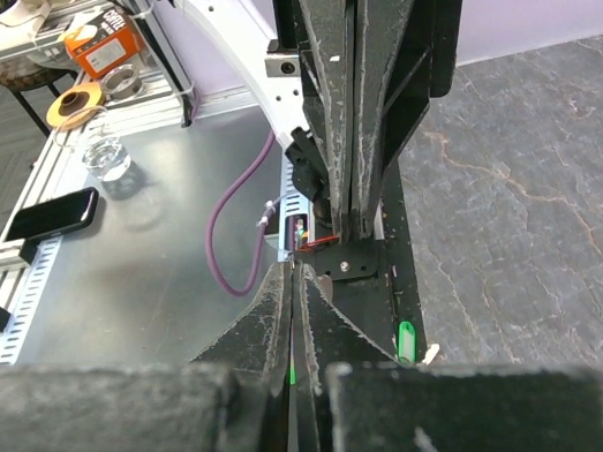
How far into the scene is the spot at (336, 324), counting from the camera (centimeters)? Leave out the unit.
9.7

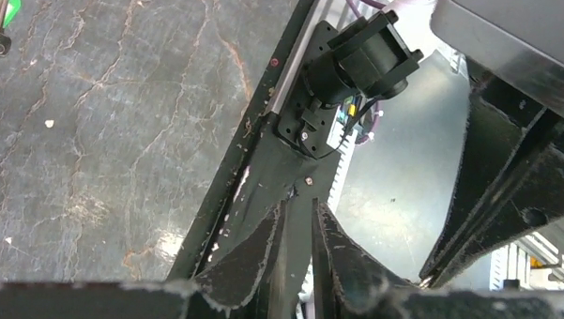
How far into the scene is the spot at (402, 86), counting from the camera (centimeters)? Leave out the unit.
42.8

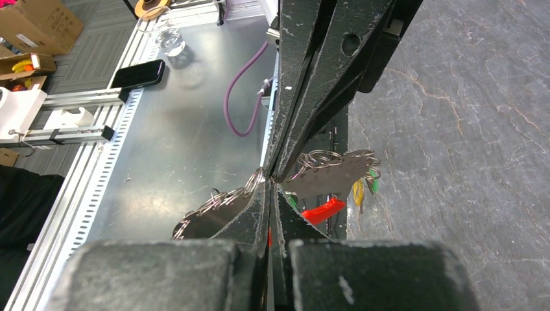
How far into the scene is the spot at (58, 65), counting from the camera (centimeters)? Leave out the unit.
236.2

